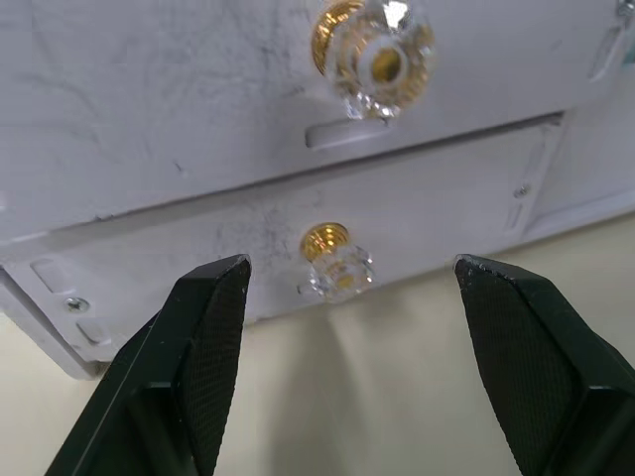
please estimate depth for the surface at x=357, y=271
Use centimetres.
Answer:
about 10.8 cm
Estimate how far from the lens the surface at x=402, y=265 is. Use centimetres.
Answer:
about 12.5 cm
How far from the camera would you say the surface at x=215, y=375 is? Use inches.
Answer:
about 2.7 in
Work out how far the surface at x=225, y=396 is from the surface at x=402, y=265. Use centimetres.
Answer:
about 7.1 cm
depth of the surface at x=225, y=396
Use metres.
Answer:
about 0.074 m
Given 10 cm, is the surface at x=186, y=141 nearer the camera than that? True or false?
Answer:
true
